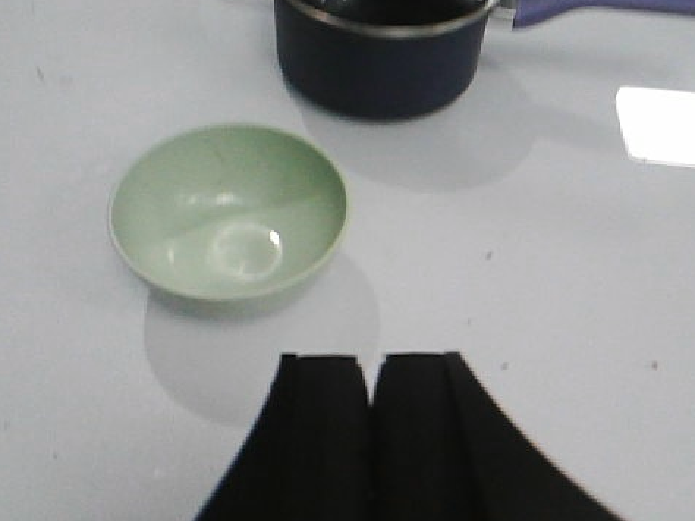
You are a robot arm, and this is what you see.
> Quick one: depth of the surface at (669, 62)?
23.7 in
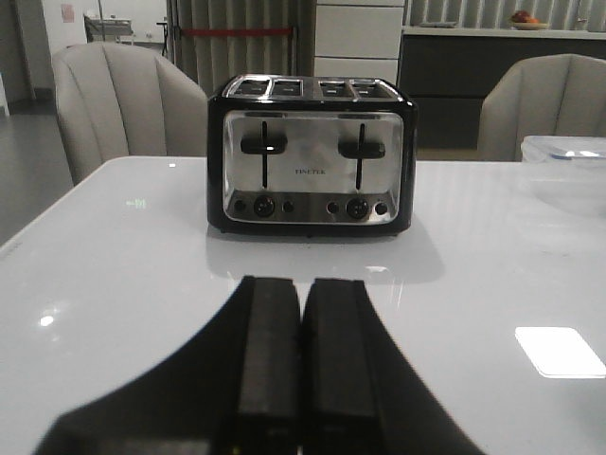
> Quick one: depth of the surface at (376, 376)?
3.2 in
